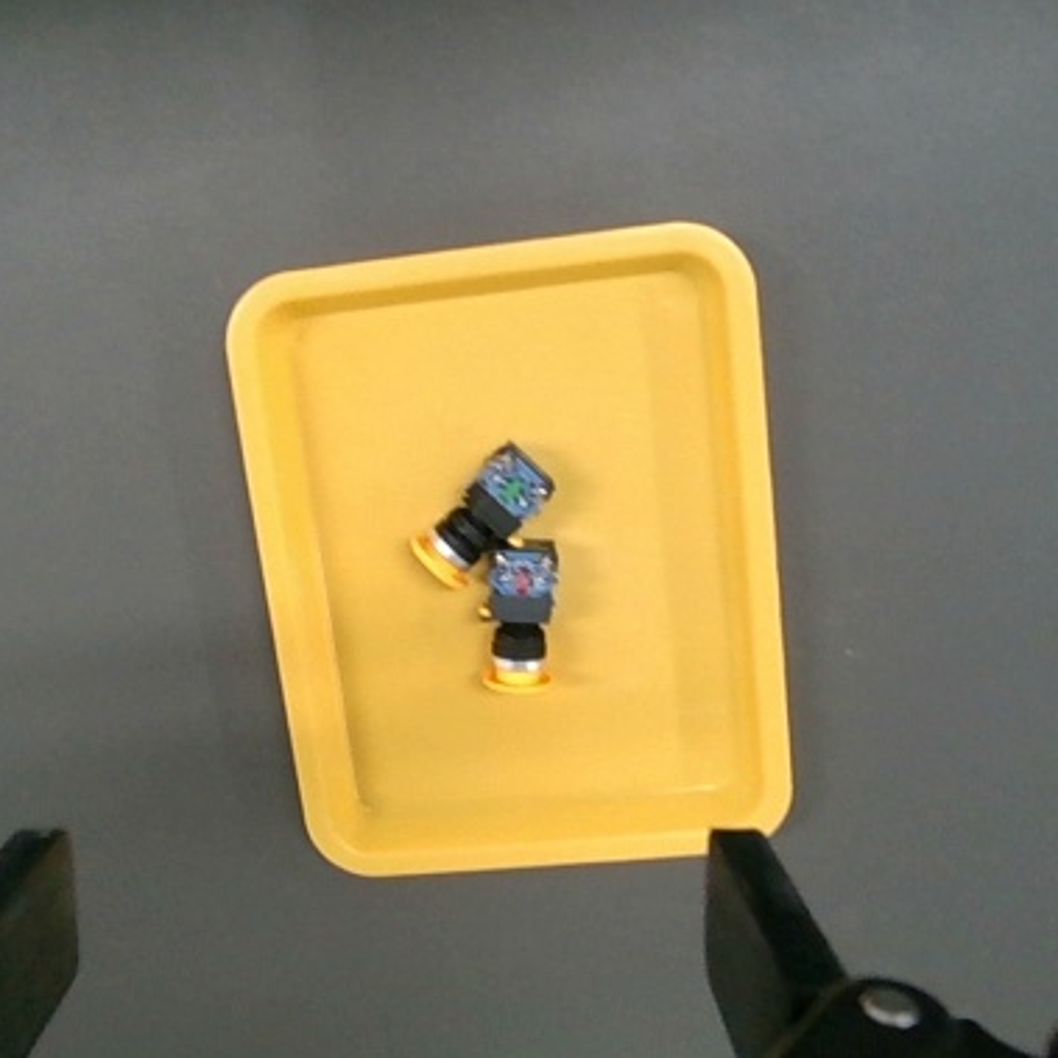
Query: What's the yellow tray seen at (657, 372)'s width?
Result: The yellow tray seen at (657, 372) has a width of 26.8 centimeters.
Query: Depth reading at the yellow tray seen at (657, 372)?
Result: From the lens, the yellow tray seen at (657, 372) is about 56.2 centimeters away.
